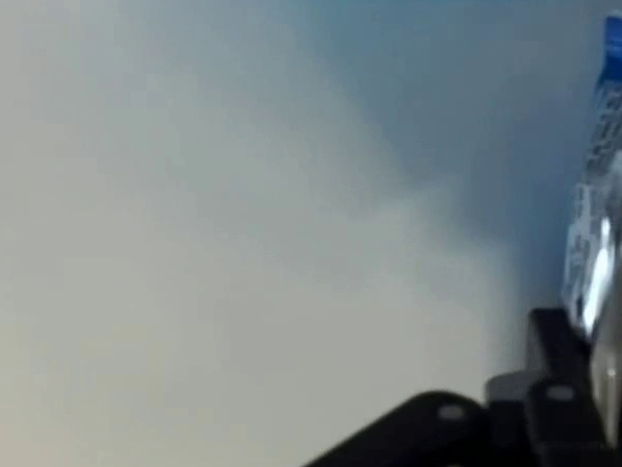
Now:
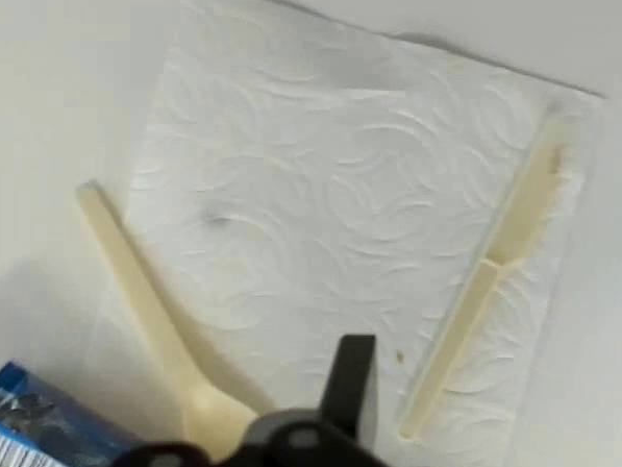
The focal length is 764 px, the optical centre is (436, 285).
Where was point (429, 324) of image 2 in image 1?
out of view
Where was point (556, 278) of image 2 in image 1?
out of view
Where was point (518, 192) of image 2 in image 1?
out of view
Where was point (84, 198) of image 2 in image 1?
out of view
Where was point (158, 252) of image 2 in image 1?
out of view
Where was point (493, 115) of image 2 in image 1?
out of view
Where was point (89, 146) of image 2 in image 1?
out of view
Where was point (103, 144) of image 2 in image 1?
out of view
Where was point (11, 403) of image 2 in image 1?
out of view
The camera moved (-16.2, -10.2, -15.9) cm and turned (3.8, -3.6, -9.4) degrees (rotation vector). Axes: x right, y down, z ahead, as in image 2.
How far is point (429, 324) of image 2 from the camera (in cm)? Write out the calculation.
Match in image 1: out of view, so can't triangulate
Depth ~ 32.2 cm
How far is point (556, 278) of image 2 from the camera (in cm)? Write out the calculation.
Match in image 1: out of view, so can't triangulate
Depth ~ 32.3 cm
